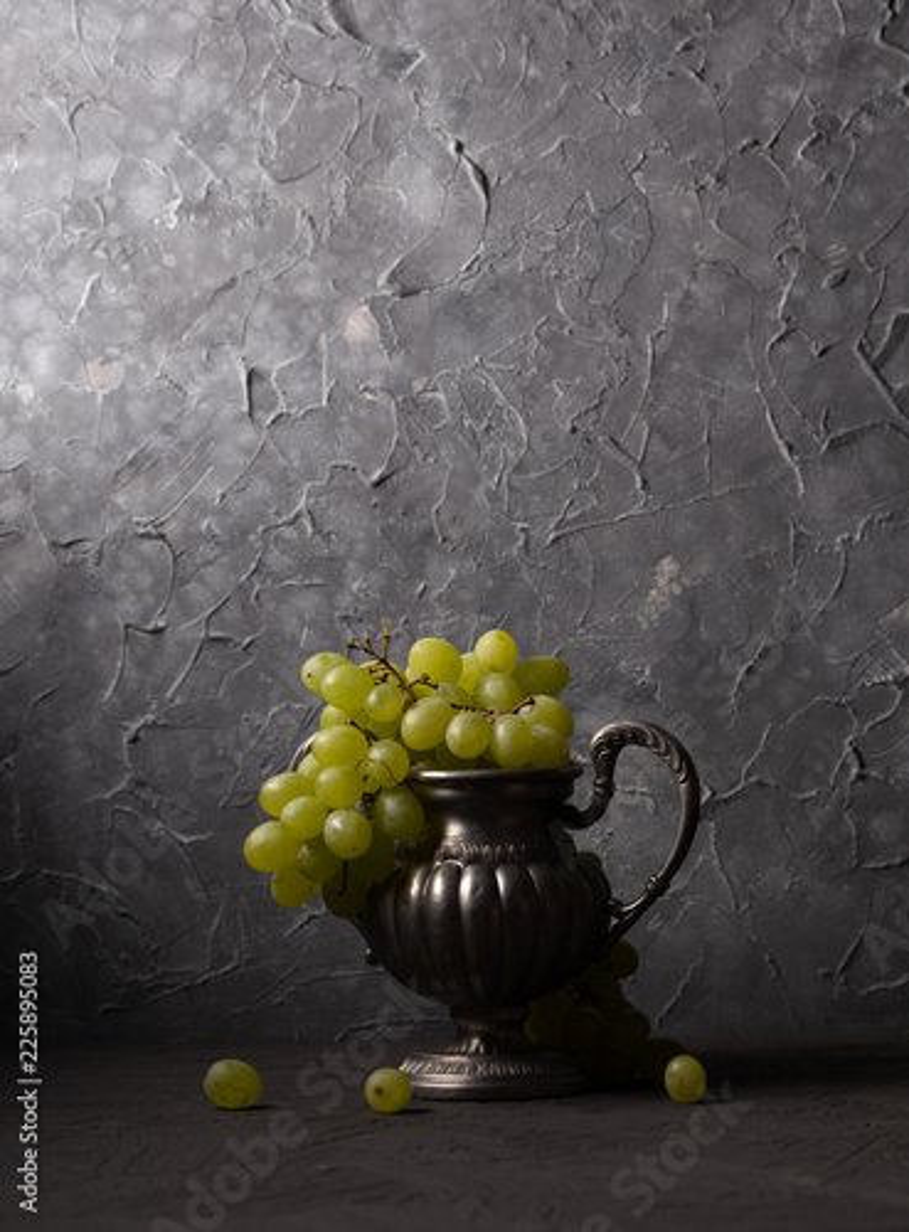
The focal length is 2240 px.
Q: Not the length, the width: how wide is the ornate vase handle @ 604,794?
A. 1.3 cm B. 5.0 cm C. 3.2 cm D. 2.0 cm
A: B
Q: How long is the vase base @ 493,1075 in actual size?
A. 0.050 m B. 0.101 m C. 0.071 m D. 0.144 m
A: C
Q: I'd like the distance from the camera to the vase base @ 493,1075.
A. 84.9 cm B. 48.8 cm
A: A
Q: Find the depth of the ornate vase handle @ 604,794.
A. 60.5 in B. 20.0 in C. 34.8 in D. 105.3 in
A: C
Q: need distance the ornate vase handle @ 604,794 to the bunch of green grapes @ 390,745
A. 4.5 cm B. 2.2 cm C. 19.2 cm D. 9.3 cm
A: D
